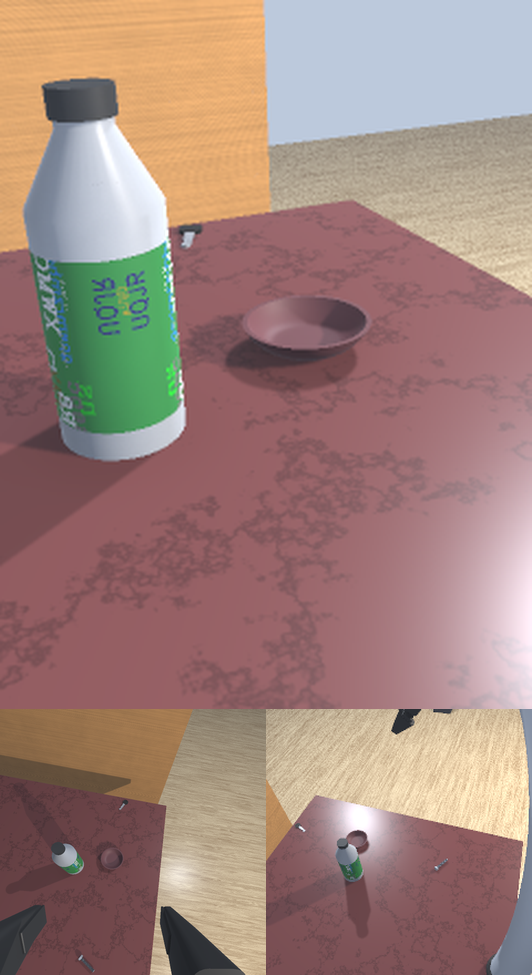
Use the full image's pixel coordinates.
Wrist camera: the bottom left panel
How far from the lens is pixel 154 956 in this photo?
1268mm

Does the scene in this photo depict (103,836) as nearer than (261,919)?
Yes

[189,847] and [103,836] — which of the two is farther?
[189,847]

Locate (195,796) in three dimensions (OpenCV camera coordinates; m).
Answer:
(0.722, -0.530, 1.905)

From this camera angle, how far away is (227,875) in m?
1.565

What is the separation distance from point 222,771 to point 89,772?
1.889 meters

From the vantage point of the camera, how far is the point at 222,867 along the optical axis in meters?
1.594

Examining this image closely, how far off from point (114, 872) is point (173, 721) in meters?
0.591

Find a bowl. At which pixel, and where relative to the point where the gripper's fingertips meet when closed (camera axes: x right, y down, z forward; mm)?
(112, 858), offset (-53, 12, 465)

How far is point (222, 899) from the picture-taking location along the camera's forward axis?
1477 mm

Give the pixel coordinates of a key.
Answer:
(124,803)

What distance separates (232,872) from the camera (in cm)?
158.3

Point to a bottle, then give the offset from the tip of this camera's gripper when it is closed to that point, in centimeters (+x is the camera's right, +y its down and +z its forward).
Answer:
[67,858], offset (-15.2, -0.5, 32.3)

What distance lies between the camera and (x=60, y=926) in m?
0.482

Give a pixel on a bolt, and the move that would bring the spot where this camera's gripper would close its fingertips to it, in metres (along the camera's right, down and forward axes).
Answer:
(86, 963), offset (-0.108, 0.283, 0.342)

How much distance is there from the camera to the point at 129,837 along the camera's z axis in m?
0.610

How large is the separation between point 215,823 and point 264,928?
1.037 metres

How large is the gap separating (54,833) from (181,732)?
614 millimetres

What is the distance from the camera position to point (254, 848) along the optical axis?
1.703 metres

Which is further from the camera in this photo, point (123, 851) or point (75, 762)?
point (75, 762)

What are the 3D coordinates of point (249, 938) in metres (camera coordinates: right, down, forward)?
(0.974, 0.800, 1.372)
